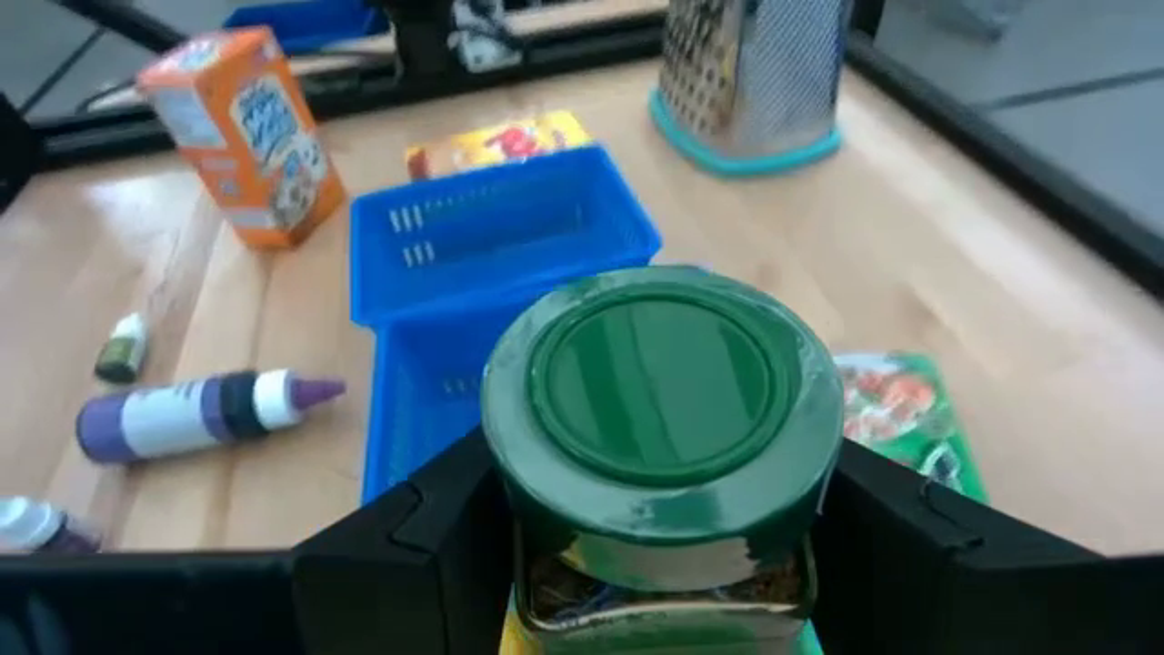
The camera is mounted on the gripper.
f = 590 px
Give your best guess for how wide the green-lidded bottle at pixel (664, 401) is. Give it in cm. 4.0 cm
